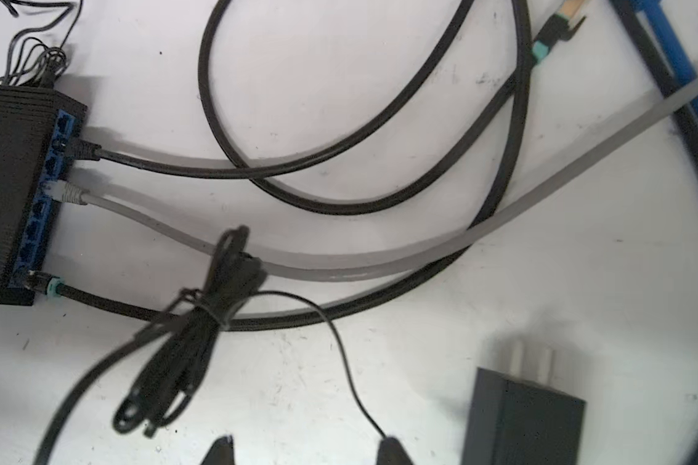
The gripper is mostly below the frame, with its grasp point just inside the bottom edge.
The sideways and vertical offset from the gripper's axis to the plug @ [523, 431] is 86 millimeters to the right and 53 millimeters down.
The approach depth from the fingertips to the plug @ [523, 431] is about 47 millimeters.
